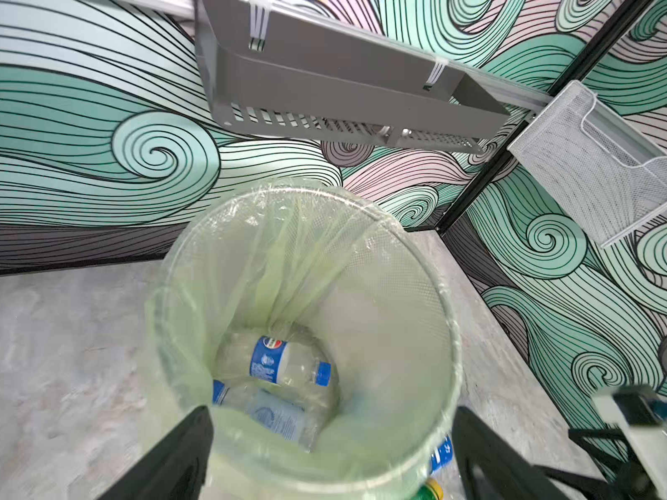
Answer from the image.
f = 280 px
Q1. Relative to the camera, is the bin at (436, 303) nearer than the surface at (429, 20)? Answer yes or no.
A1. yes

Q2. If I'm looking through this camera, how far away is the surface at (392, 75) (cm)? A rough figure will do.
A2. 42 cm

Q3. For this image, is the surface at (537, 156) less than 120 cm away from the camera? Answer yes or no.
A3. yes

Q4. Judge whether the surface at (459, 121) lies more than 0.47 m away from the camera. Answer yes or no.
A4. no

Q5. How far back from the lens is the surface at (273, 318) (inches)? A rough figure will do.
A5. 19 in

